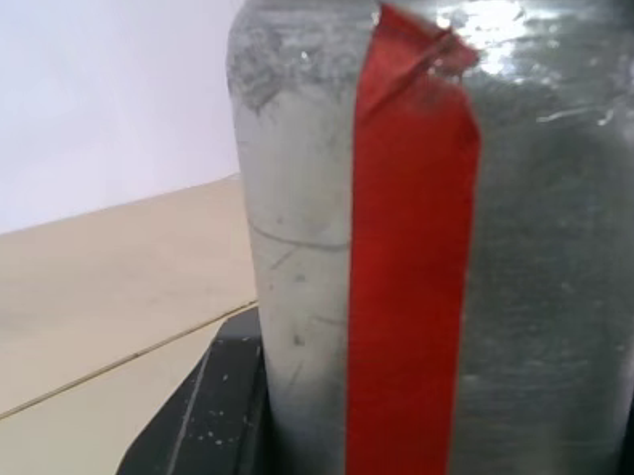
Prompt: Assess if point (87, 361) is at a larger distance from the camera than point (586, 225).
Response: Yep

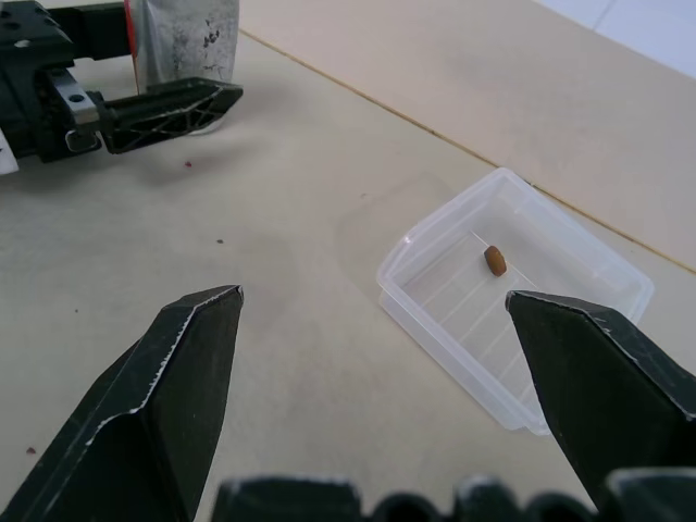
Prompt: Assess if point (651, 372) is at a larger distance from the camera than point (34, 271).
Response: Nope

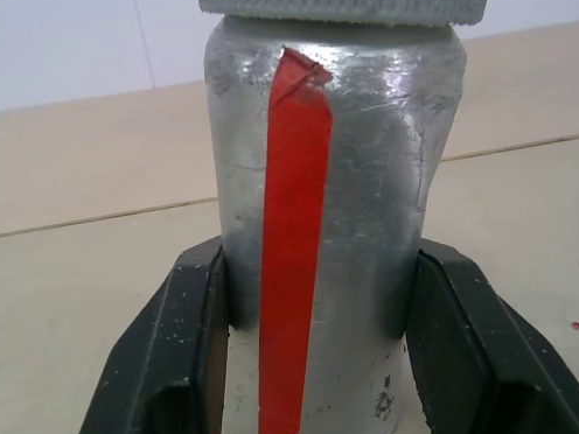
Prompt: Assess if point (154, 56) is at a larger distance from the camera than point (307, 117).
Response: Yep

